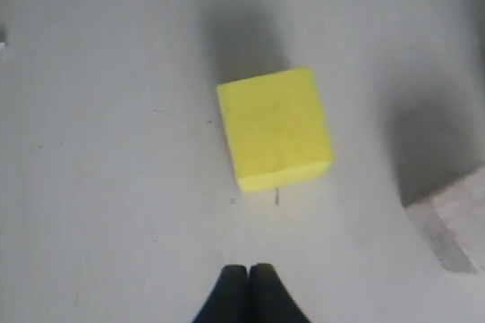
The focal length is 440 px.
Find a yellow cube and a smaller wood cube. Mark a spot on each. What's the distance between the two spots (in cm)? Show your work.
Yellow cube: at (275, 129), depth ≈ 26.7 cm
Smaller wood cube: at (477, 214), depth ≈ 26.2 cm
Offset across the image ≈ 12.9 cm
Depth offset = 26.7 - 26.2 = 0.5 cm
Distance = √(offset across the image² + depth offset²) = √(12.9² + 0.5²) = 12.9 cm
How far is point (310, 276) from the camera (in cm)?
30.8
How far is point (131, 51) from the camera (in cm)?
35.0
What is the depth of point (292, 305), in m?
0.09
